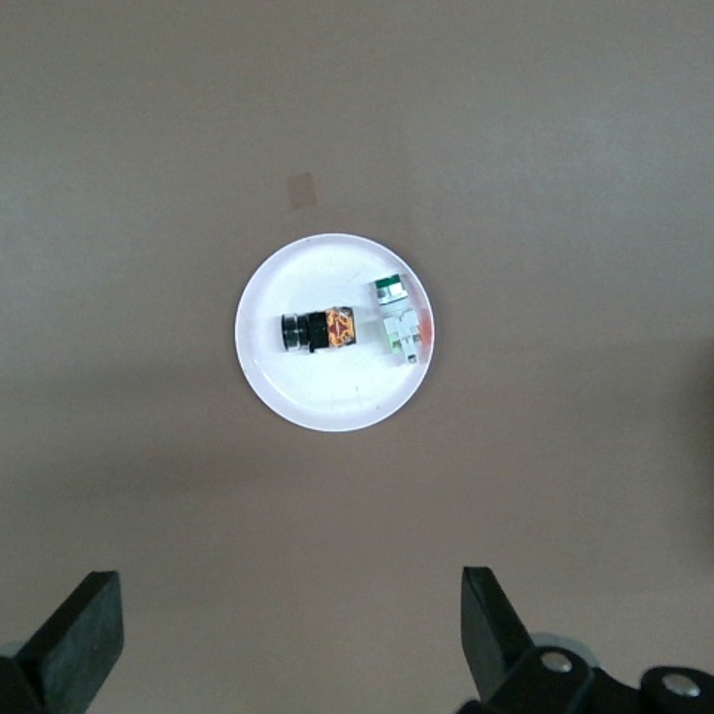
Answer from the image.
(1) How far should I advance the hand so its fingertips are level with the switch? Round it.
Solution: About 36 centimetres.
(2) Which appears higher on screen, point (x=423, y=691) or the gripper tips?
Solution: The gripper tips.
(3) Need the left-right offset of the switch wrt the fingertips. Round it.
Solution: Right 7 centimetres.
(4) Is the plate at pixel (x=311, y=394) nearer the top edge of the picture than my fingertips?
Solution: Yes.
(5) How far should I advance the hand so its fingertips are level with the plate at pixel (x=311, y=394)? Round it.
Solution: About 40 centimetres.
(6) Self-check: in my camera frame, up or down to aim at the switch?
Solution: Up.
